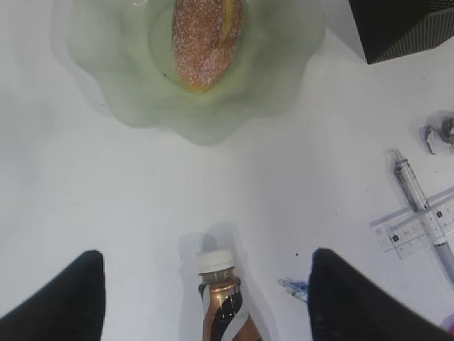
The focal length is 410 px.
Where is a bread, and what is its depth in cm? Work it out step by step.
Position in the image: (209, 7)
Endpoints: (172, 36), (239, 36)
Apparent size = 239 - 172 = 67 px
Actual size ~ 5.8 cm
Depth = focal length * actual size / apparent size = 410 * 5.8 / 67 = 35.5 cm
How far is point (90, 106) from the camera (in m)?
0.401
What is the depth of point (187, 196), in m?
0.394
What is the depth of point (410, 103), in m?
0.407
